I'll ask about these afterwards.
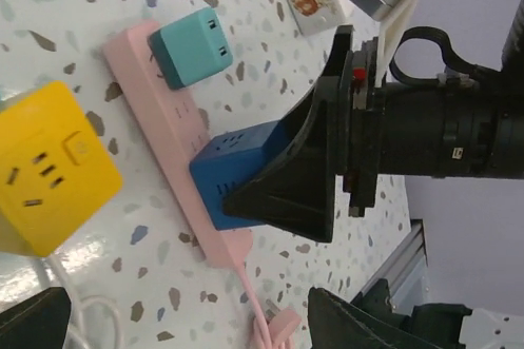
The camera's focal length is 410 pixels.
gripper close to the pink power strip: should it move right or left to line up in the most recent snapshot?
left
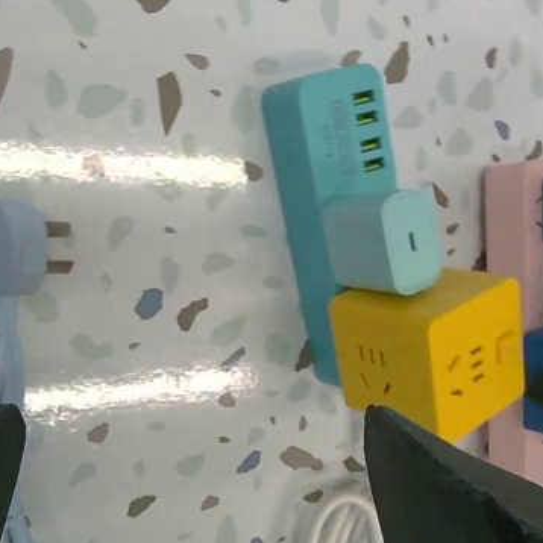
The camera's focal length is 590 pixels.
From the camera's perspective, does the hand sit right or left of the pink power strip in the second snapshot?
left
